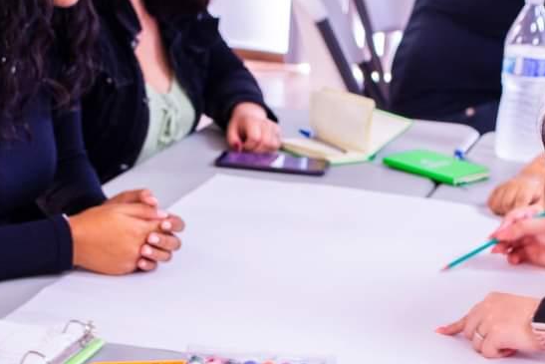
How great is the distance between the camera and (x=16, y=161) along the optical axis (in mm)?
1778

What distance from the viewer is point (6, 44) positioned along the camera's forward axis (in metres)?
1.66

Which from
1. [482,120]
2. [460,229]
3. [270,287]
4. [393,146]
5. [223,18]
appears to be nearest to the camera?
[270,287]

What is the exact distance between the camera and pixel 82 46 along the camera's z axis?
1897 millimetres

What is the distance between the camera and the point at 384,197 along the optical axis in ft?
6.39

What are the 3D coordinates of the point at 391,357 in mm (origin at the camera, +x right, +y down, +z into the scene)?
(129, 191, 1324)

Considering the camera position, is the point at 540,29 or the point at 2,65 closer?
the point at 2,65

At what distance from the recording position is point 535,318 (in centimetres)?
131

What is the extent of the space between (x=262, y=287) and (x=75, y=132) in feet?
2.03

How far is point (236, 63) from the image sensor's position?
2.58 meters

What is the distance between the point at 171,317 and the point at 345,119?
0.90 metres

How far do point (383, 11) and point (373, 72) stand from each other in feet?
0.73

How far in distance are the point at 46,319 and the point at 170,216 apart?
0.95 ft

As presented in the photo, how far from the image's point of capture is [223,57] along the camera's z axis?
8.48ft

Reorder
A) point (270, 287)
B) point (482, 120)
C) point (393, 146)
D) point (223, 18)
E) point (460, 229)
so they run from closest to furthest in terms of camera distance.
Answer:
point (270, 287)
point (460, 229)
point (393, 146)
point (482, 120)
point (223, 18)

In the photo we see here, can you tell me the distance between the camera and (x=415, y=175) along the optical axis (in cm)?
211

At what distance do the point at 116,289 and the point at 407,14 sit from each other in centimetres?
244

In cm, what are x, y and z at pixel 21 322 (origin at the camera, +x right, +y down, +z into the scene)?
(-28, 16, 138)

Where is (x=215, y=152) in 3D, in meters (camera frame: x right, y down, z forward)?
(-0.10, -0.05, 2.23)

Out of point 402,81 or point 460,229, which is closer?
point 460,229

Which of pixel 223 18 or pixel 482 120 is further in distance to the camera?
pixel 223 18

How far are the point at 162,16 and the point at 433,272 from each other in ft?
3.41

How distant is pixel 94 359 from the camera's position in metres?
1.28
